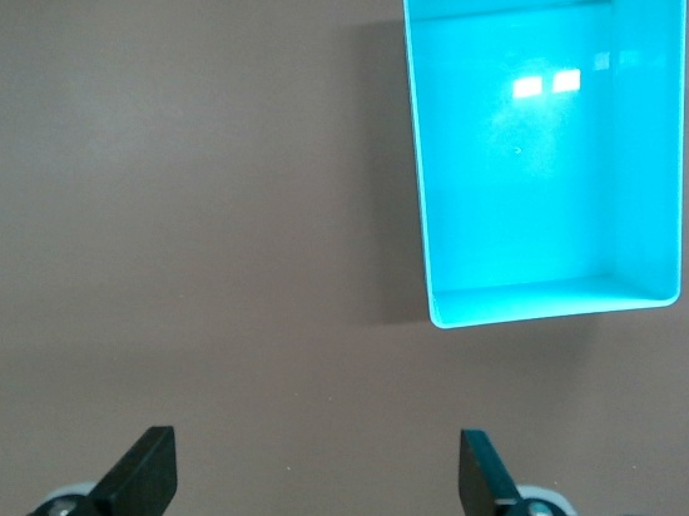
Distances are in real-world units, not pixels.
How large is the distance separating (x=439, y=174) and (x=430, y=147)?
3.2cm

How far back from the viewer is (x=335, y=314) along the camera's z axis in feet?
1.885

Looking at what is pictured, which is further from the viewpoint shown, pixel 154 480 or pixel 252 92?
pixel 252 92

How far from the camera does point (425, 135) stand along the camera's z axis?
21.05 inches

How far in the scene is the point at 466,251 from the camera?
1.822 ft

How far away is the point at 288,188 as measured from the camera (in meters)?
0.551

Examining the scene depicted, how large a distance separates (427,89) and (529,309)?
10.13 inches

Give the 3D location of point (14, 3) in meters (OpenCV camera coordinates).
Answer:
(-0.356, -0.275, 0.529)

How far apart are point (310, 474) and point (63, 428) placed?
1.044 ft

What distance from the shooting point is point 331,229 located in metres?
0.557

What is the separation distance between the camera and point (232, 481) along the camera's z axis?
618 millimetres

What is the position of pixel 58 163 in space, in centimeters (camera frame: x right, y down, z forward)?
(-32.7, -10.8, 55.7)

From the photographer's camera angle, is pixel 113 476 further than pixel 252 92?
No

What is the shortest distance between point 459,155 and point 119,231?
398 millimetres

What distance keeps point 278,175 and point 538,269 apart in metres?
0.316

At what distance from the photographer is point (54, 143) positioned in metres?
0.553

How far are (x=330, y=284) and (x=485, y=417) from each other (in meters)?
0.253

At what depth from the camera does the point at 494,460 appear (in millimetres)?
126

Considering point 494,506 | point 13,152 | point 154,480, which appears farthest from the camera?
point 13,152

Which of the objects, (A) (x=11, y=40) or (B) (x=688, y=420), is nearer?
(A) (x=11, y=40)

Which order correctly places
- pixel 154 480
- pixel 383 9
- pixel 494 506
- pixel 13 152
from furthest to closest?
pixel 13 152
pixel 383 9
pixel 154 480
pixel 494 506

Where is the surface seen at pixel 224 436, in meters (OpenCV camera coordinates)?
(-0.150, 0.224, 0.607)

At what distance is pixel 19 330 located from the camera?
1.946 ft
